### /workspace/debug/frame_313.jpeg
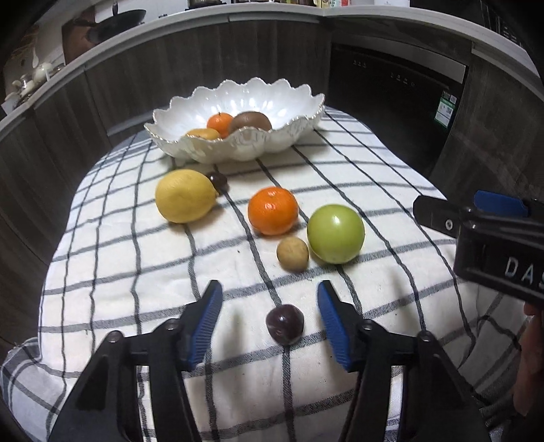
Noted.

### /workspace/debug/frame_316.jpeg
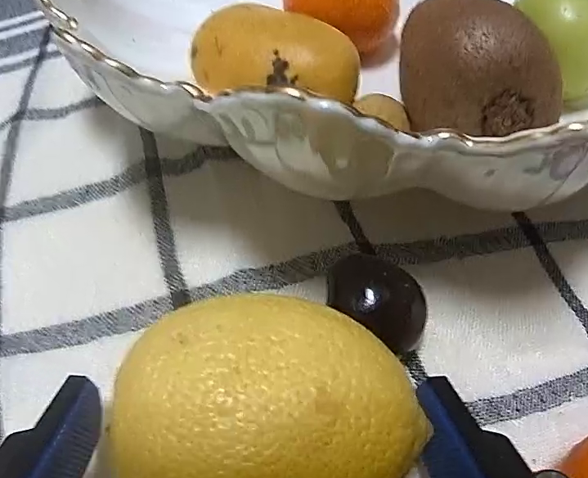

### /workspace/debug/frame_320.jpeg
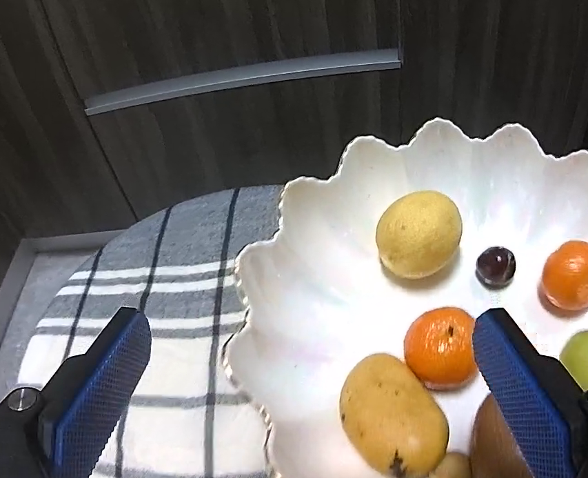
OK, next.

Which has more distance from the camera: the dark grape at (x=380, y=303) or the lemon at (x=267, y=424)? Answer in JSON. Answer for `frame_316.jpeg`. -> {"answer": "dark grape"}
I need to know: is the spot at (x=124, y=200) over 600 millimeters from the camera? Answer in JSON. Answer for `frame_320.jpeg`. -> {"answer": true}
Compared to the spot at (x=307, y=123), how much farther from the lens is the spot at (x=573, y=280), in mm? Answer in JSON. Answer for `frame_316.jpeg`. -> {"answer_mm": 54}
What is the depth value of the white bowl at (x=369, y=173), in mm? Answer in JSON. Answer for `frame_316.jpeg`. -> {"answer_mm": 112}
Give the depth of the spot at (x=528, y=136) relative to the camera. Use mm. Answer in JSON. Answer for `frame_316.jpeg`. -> {"answer_mm": 91}
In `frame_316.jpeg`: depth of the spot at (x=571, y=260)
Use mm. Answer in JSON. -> {"answer_mm": 153}
